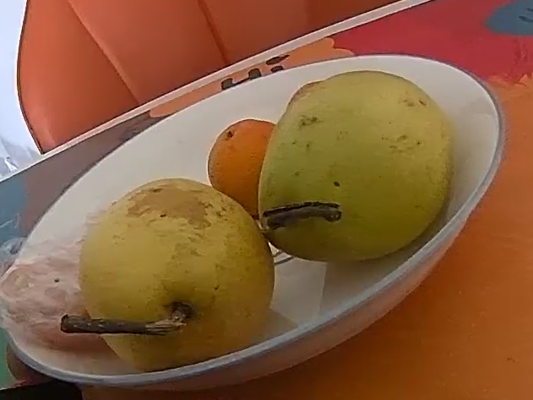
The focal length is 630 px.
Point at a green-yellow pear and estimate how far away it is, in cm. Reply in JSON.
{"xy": [356, 172], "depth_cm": 17.9}
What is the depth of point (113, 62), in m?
0.716
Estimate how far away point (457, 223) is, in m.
0.158
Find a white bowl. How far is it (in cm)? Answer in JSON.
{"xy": [333, 314], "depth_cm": 15.2}
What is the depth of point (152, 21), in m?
0.710
